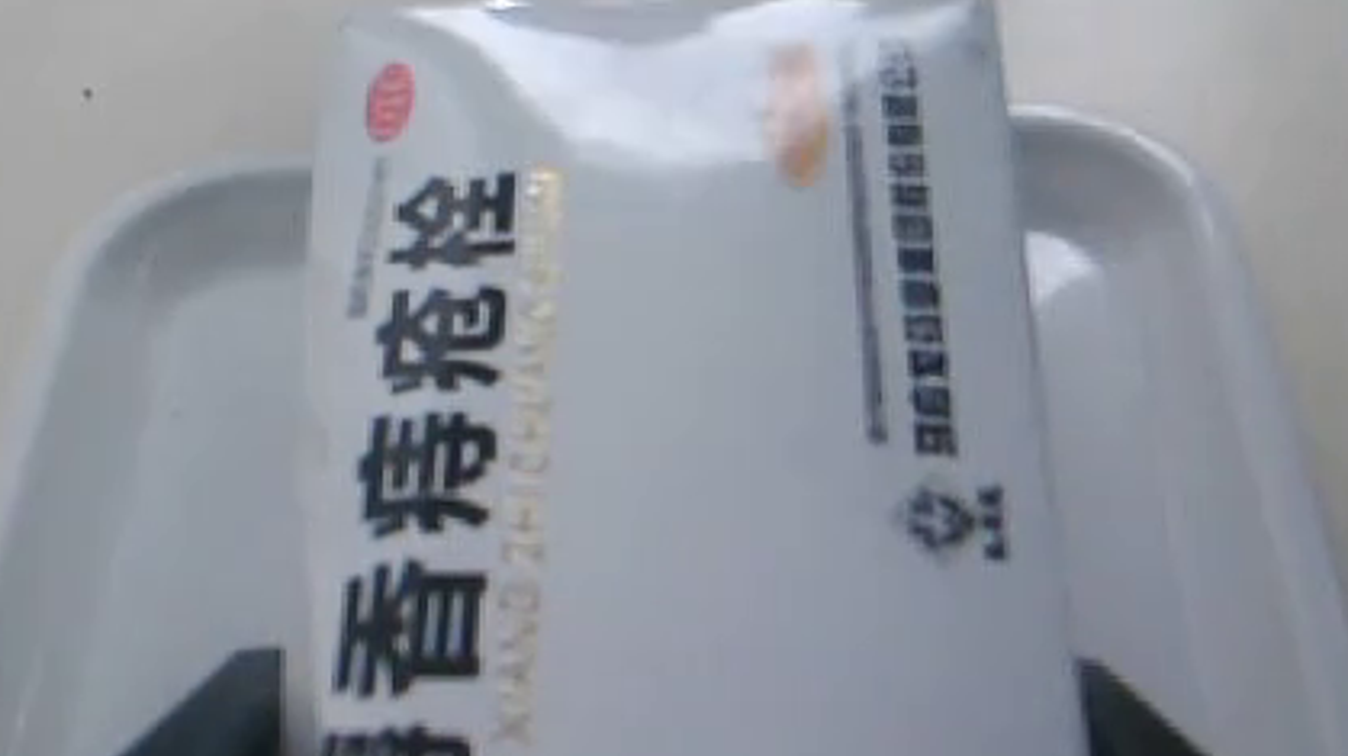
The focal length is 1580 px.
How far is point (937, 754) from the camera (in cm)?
9.6
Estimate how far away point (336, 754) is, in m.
0.096
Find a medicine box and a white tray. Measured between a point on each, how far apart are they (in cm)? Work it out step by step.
Medicine box: pixel (674, 641), depth ~ 9.8 cm
White tray: pixel (94, 455), depth ~ 25.7 cm
Gap in the image plane ~ 9.3 cm
Depth gap = 25.7 - 9.8 = 15.9 cm
Straight-line distance = sqrt(gap in the image plane**2 + depth gap**2) = sqrt(9.3**2 + 15.9**2) = 18.4 cm
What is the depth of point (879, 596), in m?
0.100
